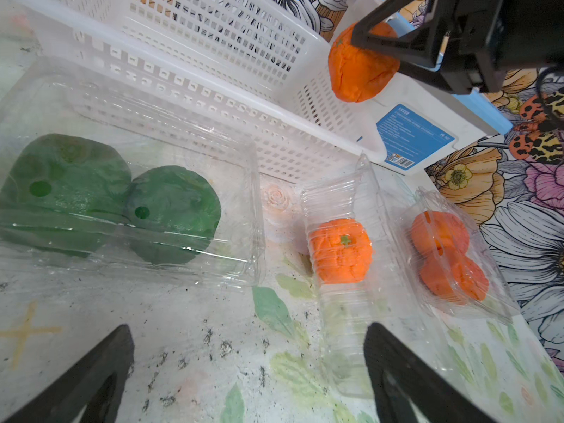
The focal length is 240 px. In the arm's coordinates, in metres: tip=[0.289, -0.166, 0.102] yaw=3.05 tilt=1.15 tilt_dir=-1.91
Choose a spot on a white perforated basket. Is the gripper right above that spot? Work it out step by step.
White perforated basket: pixel (227, 59)
Going straight down, the gripper lands at: (186, 358)
Error right in the image ≈ 0.004 m
Error up in the image ≈ 0.386 m
Image right, in the arm's axes = (cos(yaw), sin(yaw)) = (cos(3.05), sin(3.05)) = (-0.996, 0.091)
Image up, in the arm's axes = (-sin(yaw), cos(yaw)) = (-0.091, -0.996)
Move = error right × image right + error up × image up = 0.004 × (-0.996, 0.091) + 0.386 × (-0.091, -0.996) = (-0.039, -0.384) m
Target = tip + move = (0.289, -0.166) + (-0.039, -0.384) = (0.250, -0.550) m
Length of the move = √((-0.039)² + (-0.384)²) = 0.386 m
Lined up (within 0.02 m)? 0.386 ≥ 0.02, so no
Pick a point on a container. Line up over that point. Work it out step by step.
Container: pixel (138, 125)
Going straight down, the gripper lands at: (186, 358)
Error right in the image ≈ -0.079 m
Error up in the image ≈ 0.188 m
Image right, in the arm's axes = (cos(yaw), sin(yaw)) = (cos(3.05), sin(3.05)) = (-0.996, 0.091)
Image up, in the arm's axes = (-sin(yaw), cos(yaw)) = (-0.091, -0.996)
Move = error right × image right + error up × image up = -0.079 × (-0.996, 0.091) + 0.188 × (-0.091, -0.996) = (0.062, -0.194) m
Target = tip + move = (0.289, -0.166) + (0.062, -0.194) = (0.351, -0.360) m
Length of the move = √(0.062² + (-0.194)²) = 0.204 m
Lined up before moving (within 0.02 m)? 0.204 ≥ 0.02, so no
